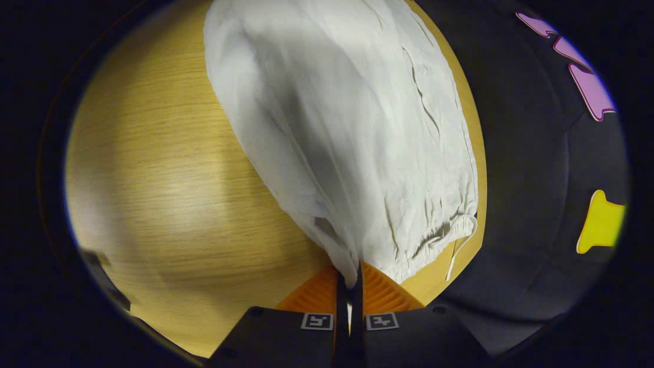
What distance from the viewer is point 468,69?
0.357 metres

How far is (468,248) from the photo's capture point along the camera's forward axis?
0.323m

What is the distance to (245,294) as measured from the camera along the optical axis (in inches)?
3.83

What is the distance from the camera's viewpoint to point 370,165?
13.4cm

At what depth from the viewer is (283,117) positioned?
0.105 m

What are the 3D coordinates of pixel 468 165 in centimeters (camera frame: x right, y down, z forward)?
(23.8, -3.4, 25.3)

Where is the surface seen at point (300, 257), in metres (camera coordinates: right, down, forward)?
(-0.019, 0.057, 0.120)

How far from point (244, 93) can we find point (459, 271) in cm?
49.1

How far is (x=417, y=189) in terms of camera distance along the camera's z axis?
6.43 inches

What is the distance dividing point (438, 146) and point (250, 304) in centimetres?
26.1

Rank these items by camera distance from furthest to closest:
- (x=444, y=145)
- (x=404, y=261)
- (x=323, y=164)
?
(x=444, y=145) → (x=404, y=261) → (x=323, y=164)

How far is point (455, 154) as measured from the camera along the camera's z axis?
0.228m

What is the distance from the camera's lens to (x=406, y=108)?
0.163 m

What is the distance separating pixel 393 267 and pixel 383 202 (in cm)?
7.3

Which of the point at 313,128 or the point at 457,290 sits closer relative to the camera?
the point at 313,128

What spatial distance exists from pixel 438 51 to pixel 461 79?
0.166m

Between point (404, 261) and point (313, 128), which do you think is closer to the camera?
point (313, 128)

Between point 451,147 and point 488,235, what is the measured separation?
1.380ft

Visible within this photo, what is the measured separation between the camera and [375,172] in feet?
0.450

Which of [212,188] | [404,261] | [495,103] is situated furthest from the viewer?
[495,103]

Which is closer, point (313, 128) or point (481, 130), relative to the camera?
point (313, 128)

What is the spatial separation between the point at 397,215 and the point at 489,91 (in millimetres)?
539

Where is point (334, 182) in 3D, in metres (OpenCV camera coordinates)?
(0.005, -0.001, 0.124)
